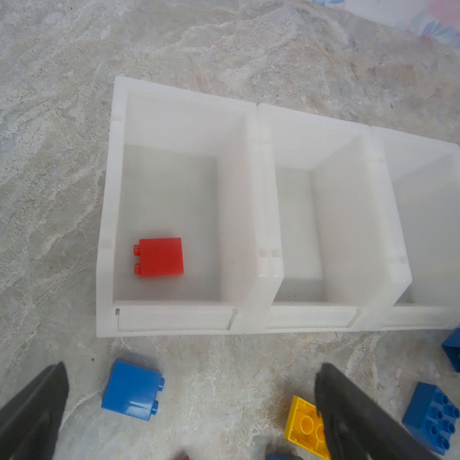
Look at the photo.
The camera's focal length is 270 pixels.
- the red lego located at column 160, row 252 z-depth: 242 millimetres.
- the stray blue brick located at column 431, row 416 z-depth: 267 millimetres.
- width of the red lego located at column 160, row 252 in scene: 37 millimetres.
